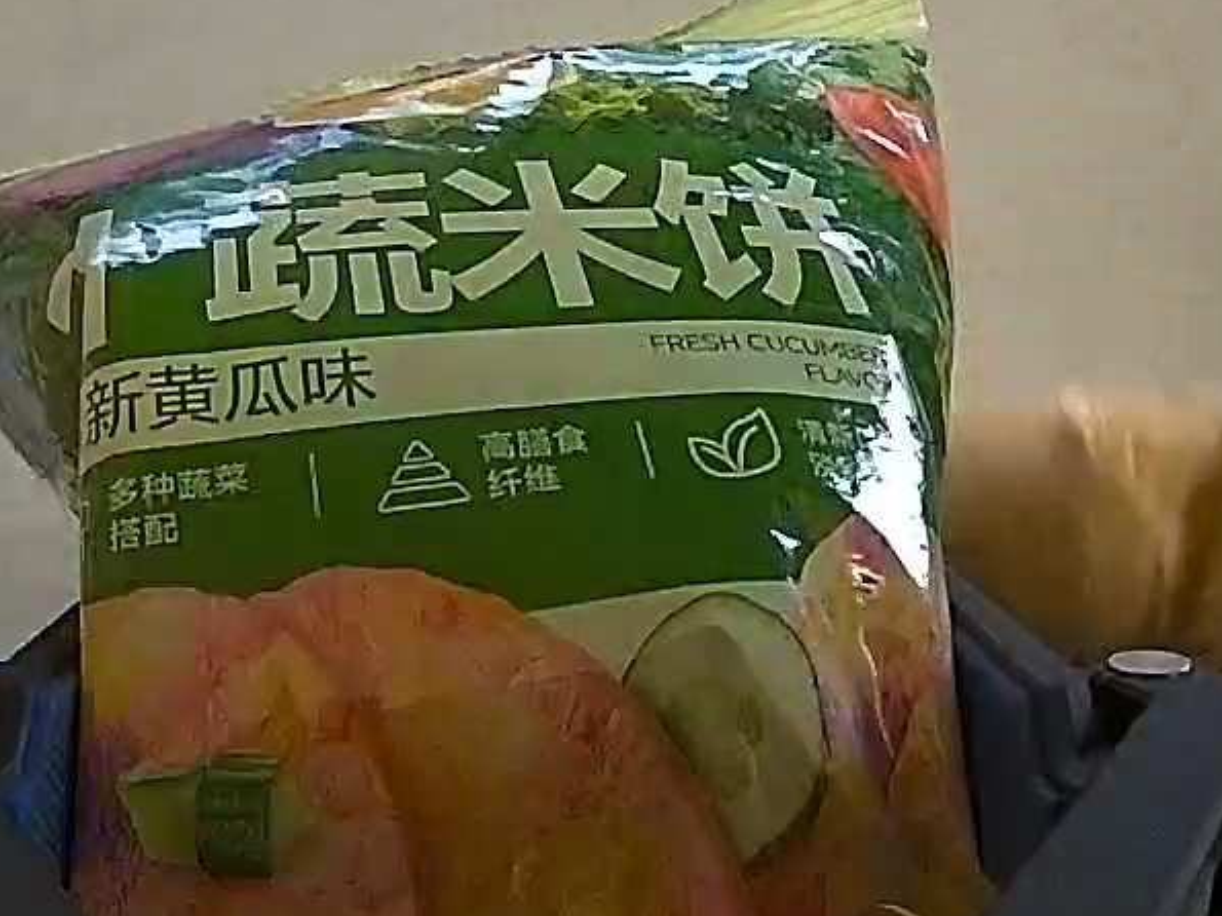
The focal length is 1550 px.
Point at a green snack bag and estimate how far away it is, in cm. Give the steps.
Location: (493, 434)
Endpoints: (83, 692), (934, 489)
Span in the image = √((934 - 83)² + (692 - 489)²) = 875 px
Physical span ≈ 7.0 cm
Distance = focal length × physical span / span in the image = 1550 × 7.0 / 875 = 12.4 cm
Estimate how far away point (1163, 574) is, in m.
0.430
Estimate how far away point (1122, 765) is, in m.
0.085
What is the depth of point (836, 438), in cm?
12.2
